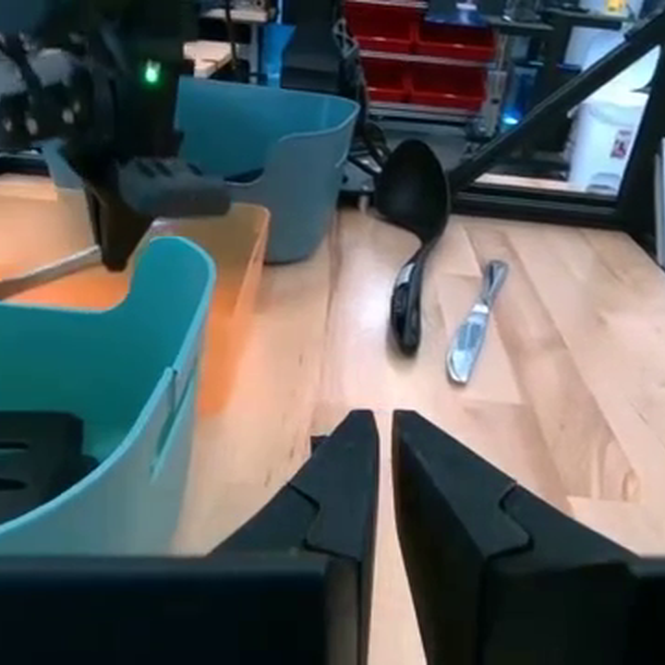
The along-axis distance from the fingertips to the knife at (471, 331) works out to 324 mm.
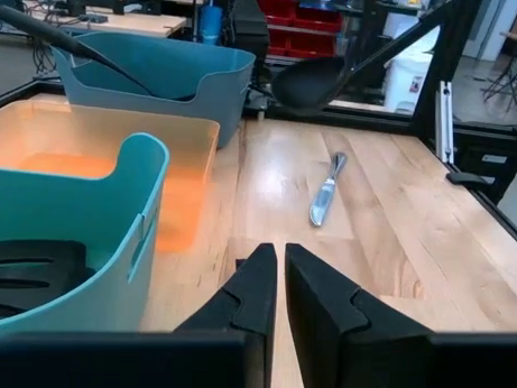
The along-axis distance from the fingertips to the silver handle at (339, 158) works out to 427 mm.
